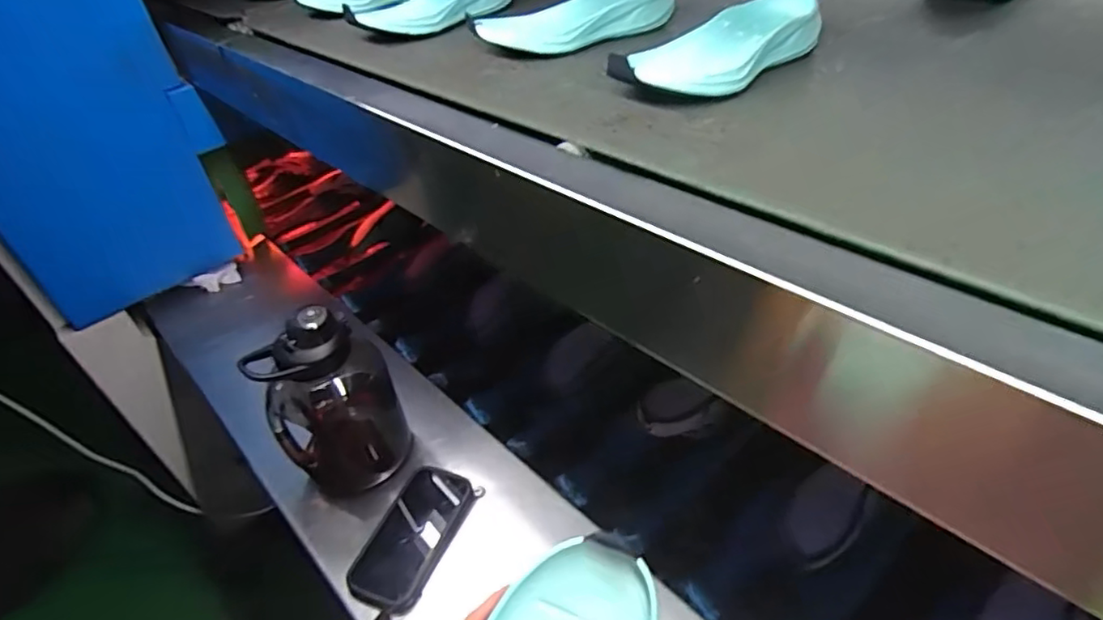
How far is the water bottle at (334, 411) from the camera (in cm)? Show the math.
Edge pixels: (290, 317), (379, 485)
Real span ≈ 22.0 cm
Span in pixels = sqrt((379 - 290)^2 + (485 - 317)^2) = 190 px
Focal length ≈ 610 px
Distance = focal length * real span / span in pixels = 610 * 22.0 / 190 = 70.6 cm
